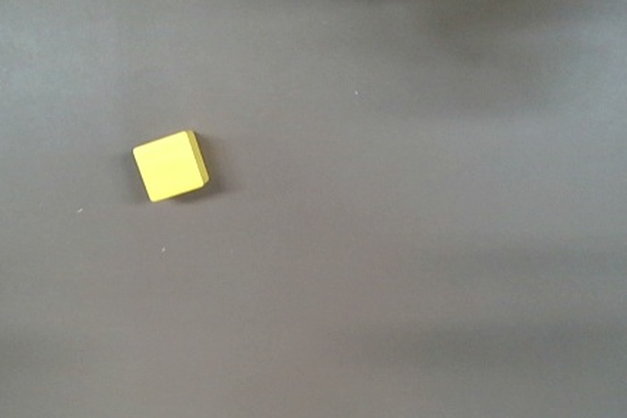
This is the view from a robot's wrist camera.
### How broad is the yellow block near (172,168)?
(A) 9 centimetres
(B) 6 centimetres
(B) 6 centimetres

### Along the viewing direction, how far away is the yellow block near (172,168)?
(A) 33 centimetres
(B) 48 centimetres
(B) 48 centimetres

